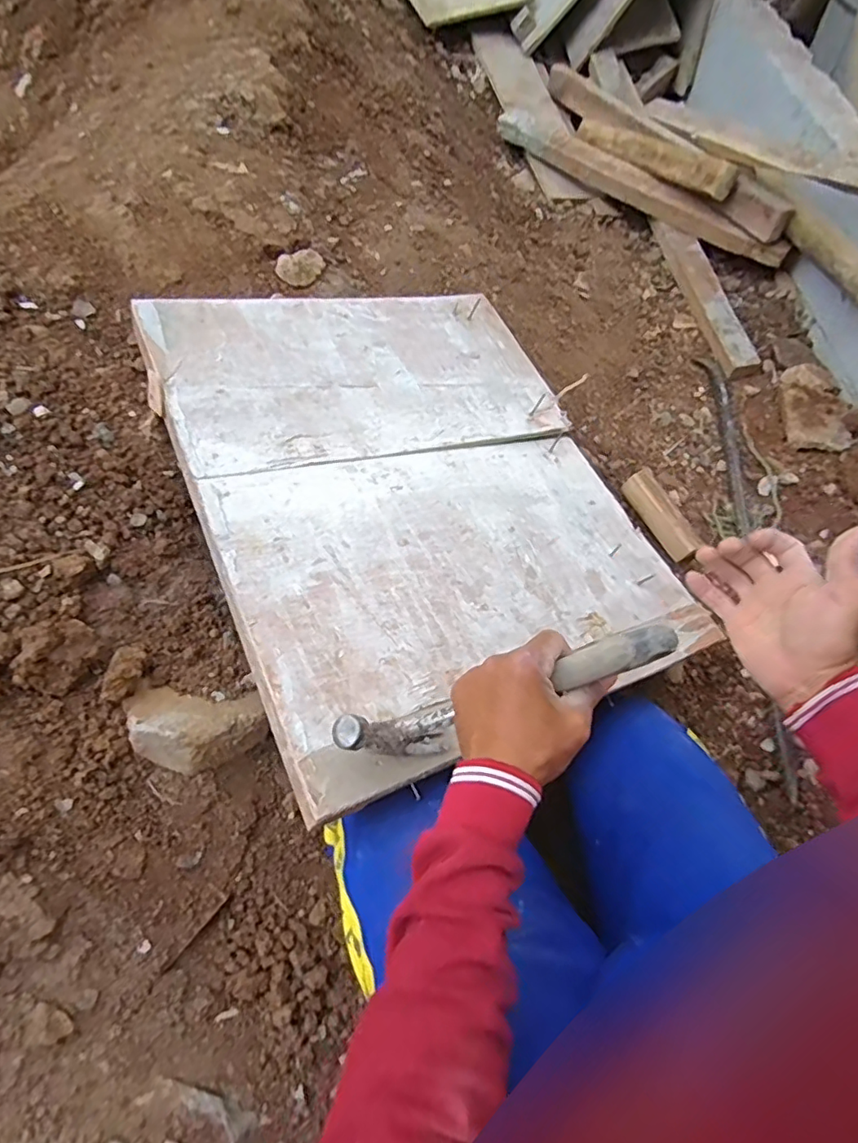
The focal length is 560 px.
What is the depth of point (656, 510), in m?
0.852
